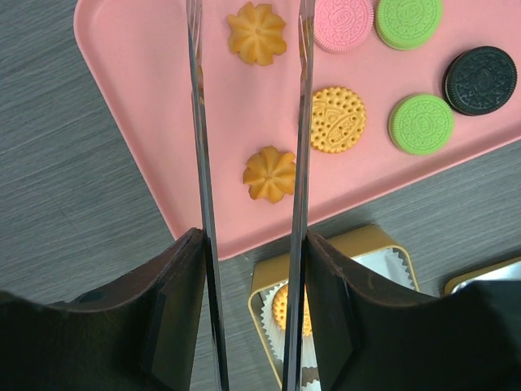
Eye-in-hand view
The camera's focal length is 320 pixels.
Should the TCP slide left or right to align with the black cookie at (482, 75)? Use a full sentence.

Horizontally, the black cookie at (482, 75) is offset from the gripper to the right.

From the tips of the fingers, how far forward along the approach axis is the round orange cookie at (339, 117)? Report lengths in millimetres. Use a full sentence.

Counting only the direction the gripper points, the round orange cookie at (339, 117) is ahead of the jaw tips by 109 mm.

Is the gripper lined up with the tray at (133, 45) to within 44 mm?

no

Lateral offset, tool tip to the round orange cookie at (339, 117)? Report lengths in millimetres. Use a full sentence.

Measured left/right from the fingertips, the round orange cookie at (339, 117) sits 60 mm right.

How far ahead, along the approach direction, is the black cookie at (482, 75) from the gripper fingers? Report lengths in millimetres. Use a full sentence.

Along the tool axis, the black cookie at (482, 75) sits beyond the tool tip by 123 mm.

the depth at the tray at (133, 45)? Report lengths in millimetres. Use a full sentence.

From where the picture was taken, the tray at (133, 45) is about 235 mm away.

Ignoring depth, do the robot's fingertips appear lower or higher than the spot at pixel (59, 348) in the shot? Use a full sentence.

In the shot, the robot's fingertips appear higher than the spot at pixel (59, 348).

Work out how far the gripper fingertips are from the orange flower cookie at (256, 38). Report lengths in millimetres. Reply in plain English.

Distance from the fingertips to the orange flower cookie at (256, 38): 148 mm.

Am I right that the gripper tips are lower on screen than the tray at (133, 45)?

Yes.

